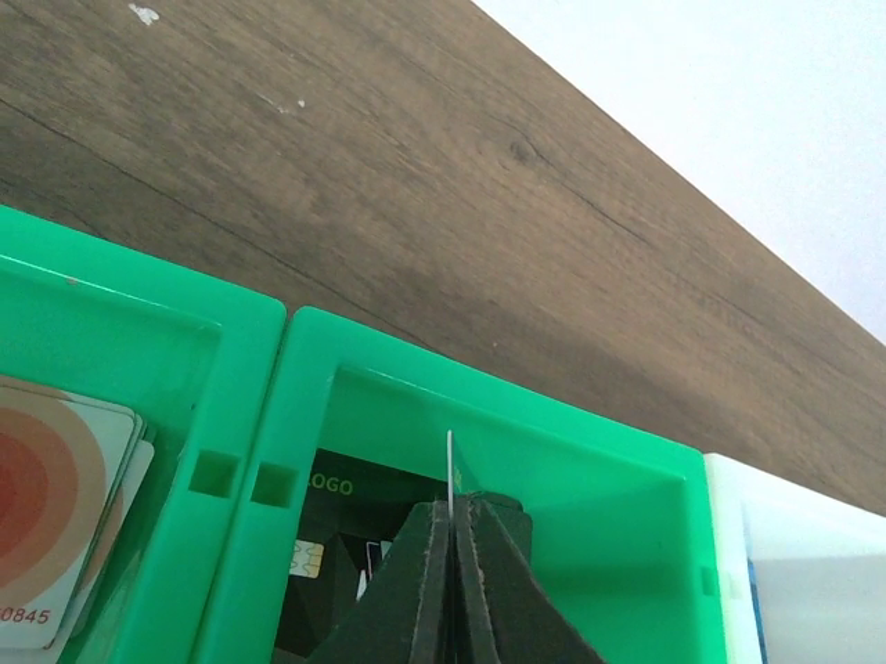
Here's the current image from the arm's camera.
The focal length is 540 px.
The red-and-white card near x=56, y=505, relative to the gripper: left side or right side? Answer in a sentence. With respect to the fingers, the red-and-white card near x=56, y=505 is located on the left.
Estimate how much forward motion is left before the fingertips draw even with the red-and-white card near x=56, y=505. In centimeters, please. Answer in a sentence. The gripper's remaining advance to be level with the red-and-white card near x=56, y=505 is 2.8cm.
